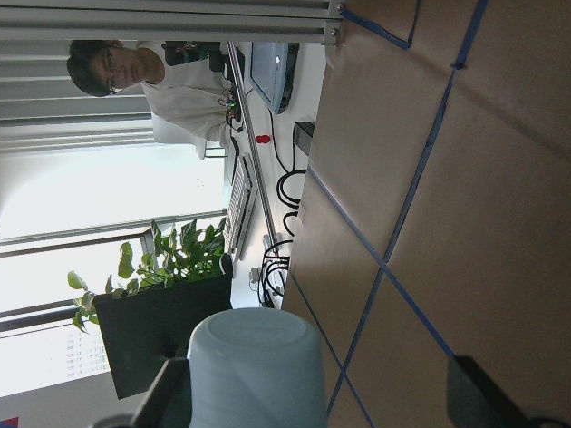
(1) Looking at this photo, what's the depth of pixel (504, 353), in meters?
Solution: roughly 0.376 m
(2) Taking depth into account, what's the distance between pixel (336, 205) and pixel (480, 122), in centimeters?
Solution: roughly 28.5 cm
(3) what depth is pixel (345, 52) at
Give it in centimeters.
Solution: roughly 54.6 cm
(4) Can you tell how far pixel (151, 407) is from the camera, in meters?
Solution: roughly 0.114 m
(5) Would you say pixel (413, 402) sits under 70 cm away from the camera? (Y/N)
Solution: Y
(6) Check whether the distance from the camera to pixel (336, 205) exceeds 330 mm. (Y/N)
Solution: Y
